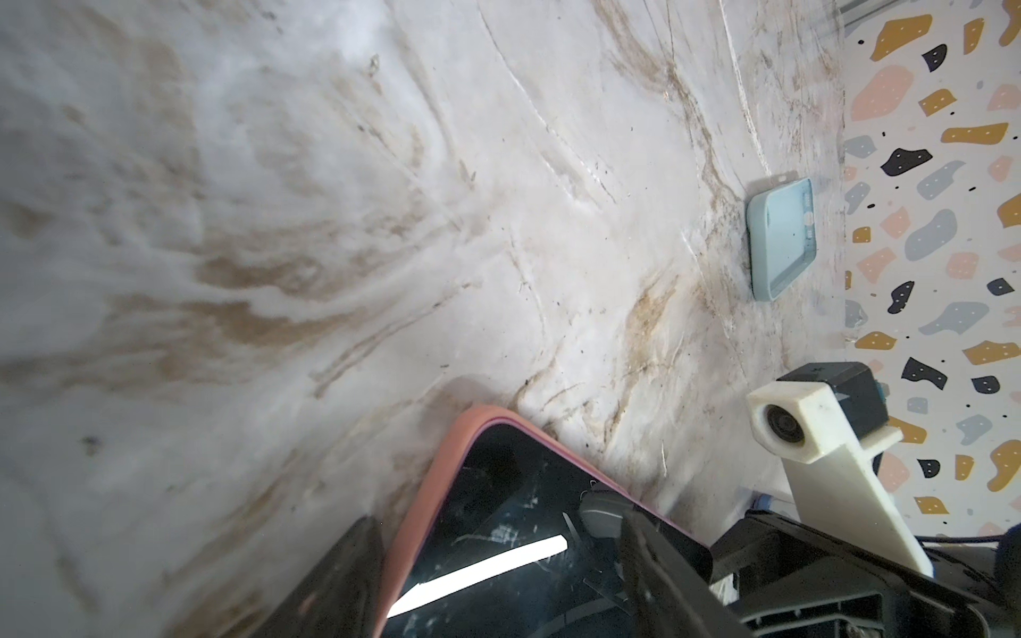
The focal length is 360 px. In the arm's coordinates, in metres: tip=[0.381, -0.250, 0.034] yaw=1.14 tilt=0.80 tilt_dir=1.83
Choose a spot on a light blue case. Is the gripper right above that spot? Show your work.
Light blue case: at (781, 213)
Where the gripper would land: (472, 523)
Offset right in the picture ≈ 0.310 m
Offset up in the picture ≈ 0.147 m
Picture right, in the arm's axes = (cos(yaw), sin(yaw)) = (cos(1.14), sin(1.14)) = (0.418, 0.909)
Picture up, in the arm's axes = (-sin(yaw), cos(yaw)) = (-0.909, 0.418)
Move = offset right * picture right + offset up * picture up = 0.310 * (0.418, 0.909) + 0.147 * (-0.909, 0.418) = (-0.004, 0.343) m
Target = tip + move = (0.381, -0.250) + (-0.004, 0.343) = (0.377, 0.093) m
Length of the move = sqrt((-0.004)^2 + 0.343^2) = 0.343 m
Lined up (within 0.02 m)? 0.343 >= 0.02, so no
